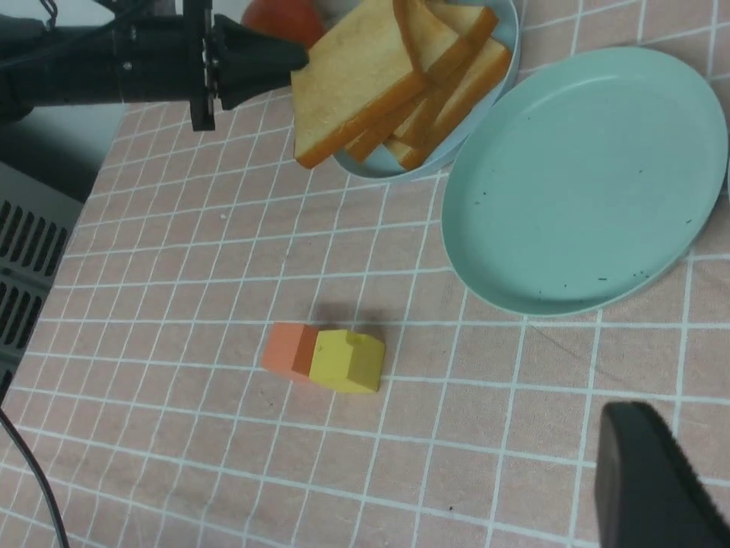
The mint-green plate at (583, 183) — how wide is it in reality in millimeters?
187mm.

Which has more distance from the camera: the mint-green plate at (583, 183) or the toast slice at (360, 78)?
The toast slice.

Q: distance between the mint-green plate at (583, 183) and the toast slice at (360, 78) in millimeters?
185mm.

